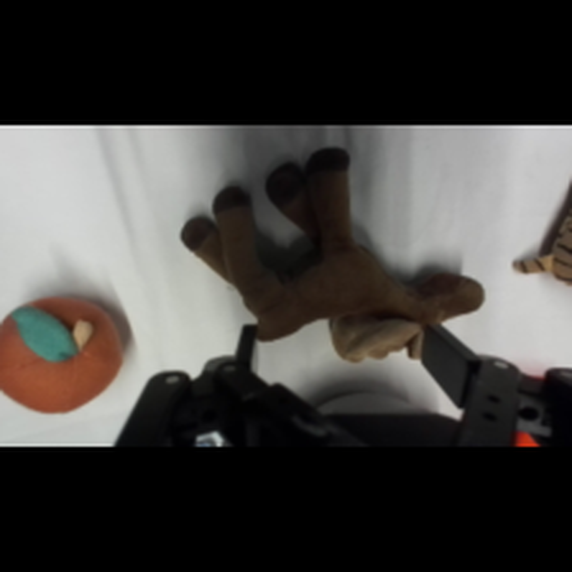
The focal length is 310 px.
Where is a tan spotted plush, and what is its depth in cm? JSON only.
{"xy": [552, 248], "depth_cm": 26.1}
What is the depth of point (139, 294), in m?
0.281
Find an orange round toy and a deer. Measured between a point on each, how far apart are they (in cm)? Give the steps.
Orange round toy: pixel (57, 356), depth: about 22.6 cm
Deer: pixel (333, 274), depth: about 22.2 cm
Gap in the image plane: about 21.0 cm
Depth gap = 22.6 - 22.2 = 0.4 cm
Distance = sqrt(gap in the image plane^2 + depth gap^2) = sqrt(21.0^2 + 0.4^2) = 21.0 cm
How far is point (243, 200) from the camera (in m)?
0.235
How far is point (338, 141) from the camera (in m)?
0.243
